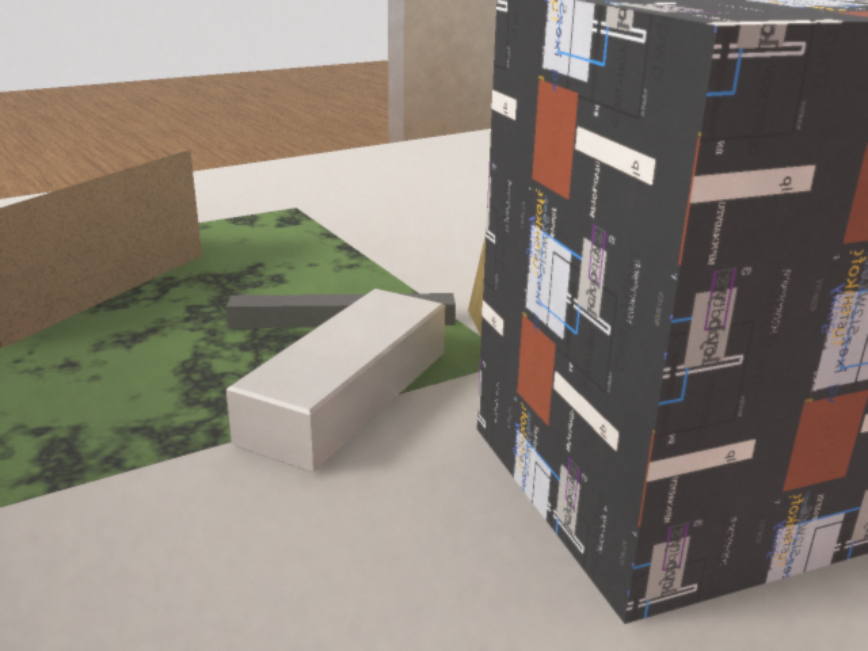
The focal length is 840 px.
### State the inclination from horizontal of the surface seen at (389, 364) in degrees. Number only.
90

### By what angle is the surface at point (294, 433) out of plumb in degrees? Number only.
0

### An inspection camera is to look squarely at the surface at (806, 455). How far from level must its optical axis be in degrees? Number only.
0

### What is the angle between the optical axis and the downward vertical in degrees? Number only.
64

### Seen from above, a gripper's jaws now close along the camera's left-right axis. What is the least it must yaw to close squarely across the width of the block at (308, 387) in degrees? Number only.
27

